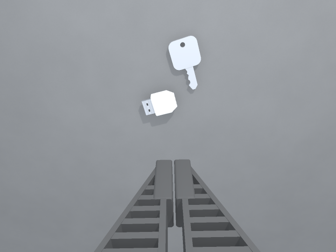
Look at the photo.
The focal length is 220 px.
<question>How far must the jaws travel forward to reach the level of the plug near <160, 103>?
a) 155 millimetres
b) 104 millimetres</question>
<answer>b) 104 millimetres</answer>
